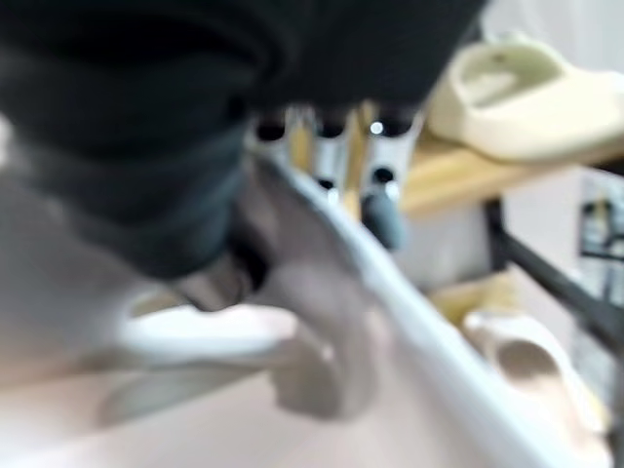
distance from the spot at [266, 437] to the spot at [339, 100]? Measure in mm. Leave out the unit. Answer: 104
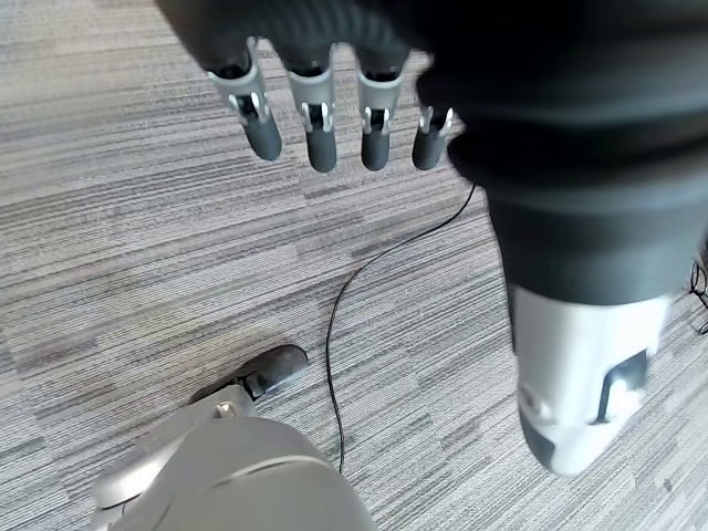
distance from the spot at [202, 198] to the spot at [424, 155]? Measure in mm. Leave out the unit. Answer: 487
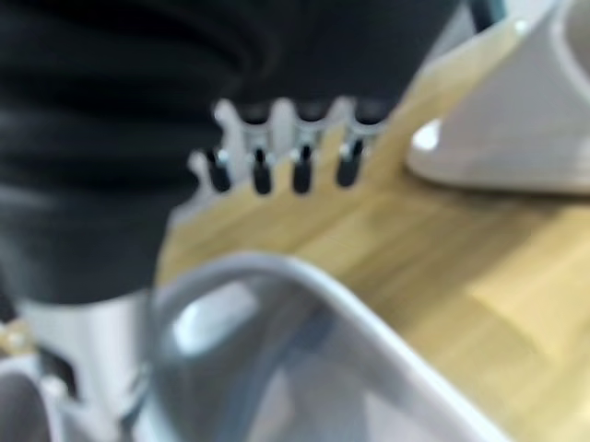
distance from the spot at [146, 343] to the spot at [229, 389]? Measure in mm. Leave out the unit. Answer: 57
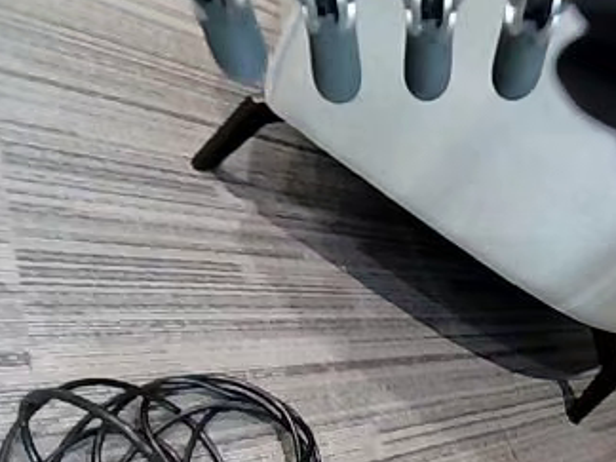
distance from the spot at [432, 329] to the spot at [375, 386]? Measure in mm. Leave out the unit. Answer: 130
